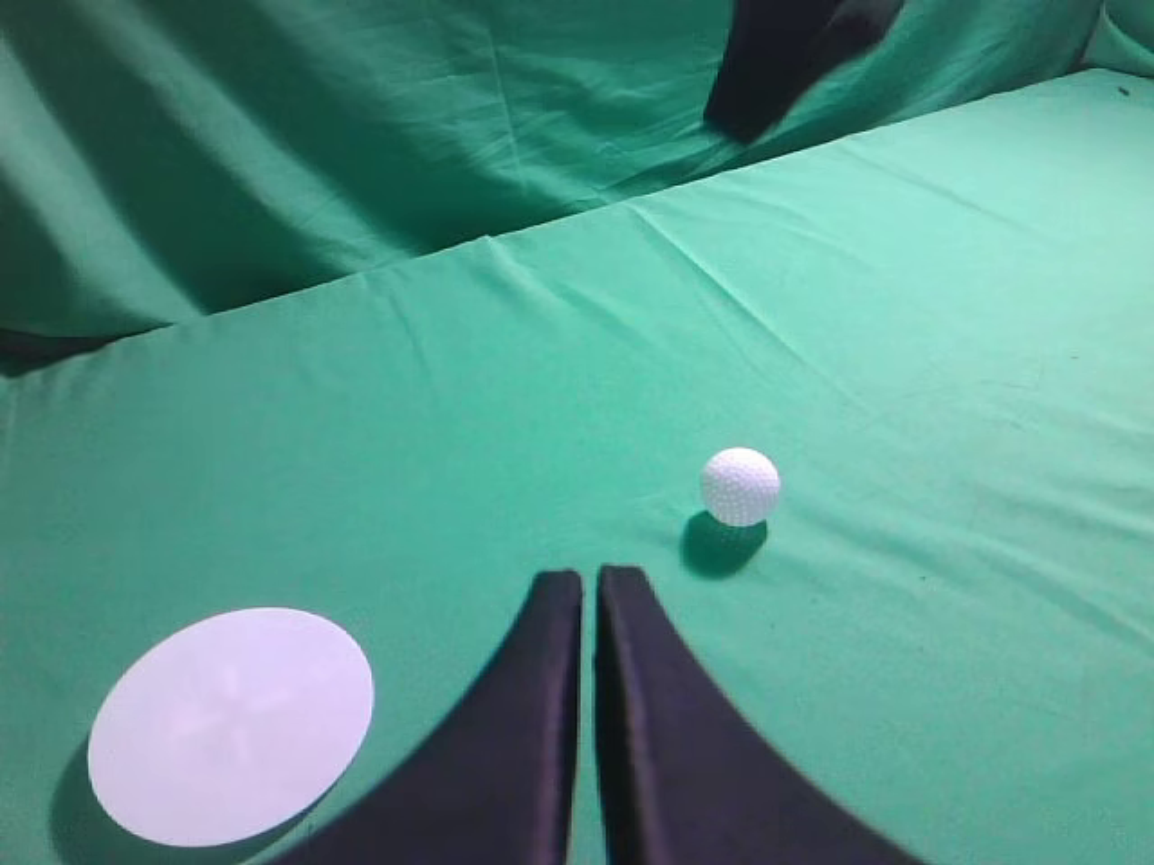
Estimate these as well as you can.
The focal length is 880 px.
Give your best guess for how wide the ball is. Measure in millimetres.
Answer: 38mm
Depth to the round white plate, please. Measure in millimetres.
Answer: 392mm
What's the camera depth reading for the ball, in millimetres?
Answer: 434mm
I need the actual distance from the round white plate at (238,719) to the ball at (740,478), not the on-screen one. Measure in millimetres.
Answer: 253mm
